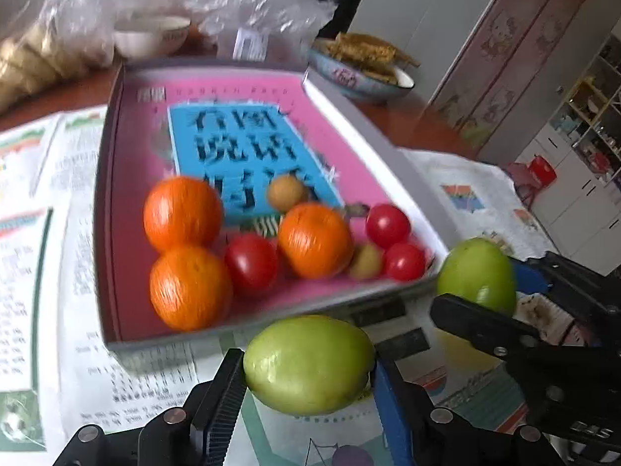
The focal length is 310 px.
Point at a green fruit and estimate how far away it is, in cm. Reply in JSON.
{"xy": [308, 365], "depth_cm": 10.2}
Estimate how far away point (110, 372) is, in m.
0.12
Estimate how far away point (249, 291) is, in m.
0.15
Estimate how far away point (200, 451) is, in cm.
6.8
